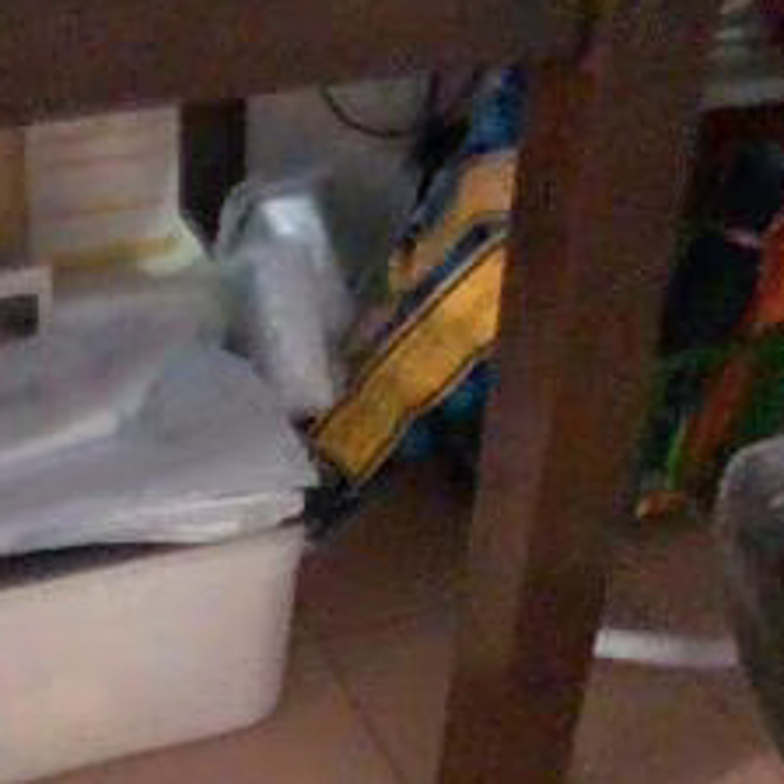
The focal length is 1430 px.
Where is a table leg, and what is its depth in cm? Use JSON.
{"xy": [610, 117], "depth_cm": 65.9}
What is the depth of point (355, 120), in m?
1.256
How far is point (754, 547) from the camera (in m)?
0.099
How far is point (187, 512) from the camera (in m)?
0.947
